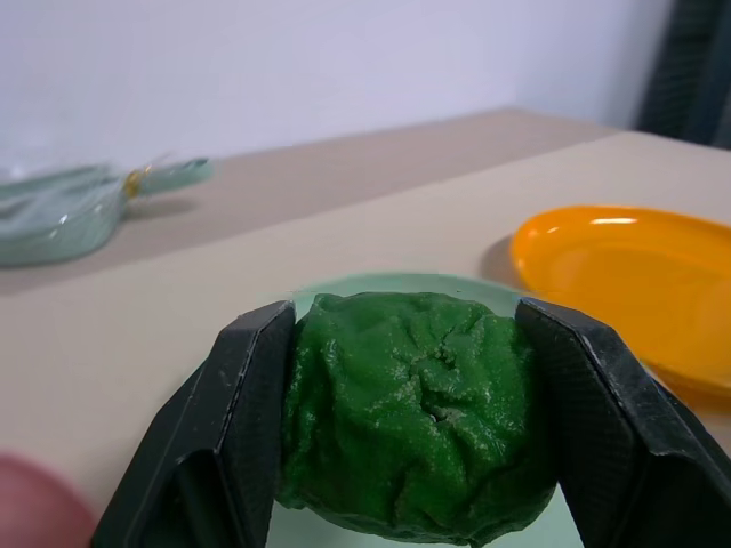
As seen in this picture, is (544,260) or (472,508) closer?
(472,508)

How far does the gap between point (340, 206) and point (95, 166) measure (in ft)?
0.781

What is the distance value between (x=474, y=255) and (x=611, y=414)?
10.89 inches

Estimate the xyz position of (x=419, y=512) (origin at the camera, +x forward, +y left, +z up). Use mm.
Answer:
(72, -9, -38)

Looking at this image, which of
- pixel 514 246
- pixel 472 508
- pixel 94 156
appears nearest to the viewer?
pixel 472 508

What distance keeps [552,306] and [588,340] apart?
1.7cm

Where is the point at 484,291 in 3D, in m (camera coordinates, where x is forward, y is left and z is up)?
(0.265, -0.070, -0.009)

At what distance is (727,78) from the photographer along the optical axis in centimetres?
82.8

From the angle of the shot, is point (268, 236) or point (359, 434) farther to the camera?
point (268, 236)

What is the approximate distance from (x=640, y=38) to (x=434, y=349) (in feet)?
3.602

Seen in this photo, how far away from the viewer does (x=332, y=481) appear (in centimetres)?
7.7

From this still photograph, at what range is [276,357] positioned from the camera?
0.081 metres

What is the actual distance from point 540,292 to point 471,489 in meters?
0.227

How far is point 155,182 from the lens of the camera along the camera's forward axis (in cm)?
39.8

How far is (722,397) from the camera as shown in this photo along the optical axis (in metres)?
0.206

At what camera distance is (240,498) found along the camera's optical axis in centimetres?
6.1

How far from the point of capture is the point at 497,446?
0.242ft

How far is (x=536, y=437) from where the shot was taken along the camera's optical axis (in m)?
0.077

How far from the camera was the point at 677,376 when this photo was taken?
0.201 metres

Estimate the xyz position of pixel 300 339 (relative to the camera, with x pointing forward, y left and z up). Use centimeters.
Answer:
(8.8, 1.3, -1.2)

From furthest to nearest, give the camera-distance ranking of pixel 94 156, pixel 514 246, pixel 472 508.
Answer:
pixel 94 156 → pixel 514 246 → pixel 472 508

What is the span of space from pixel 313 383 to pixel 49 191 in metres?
0.402
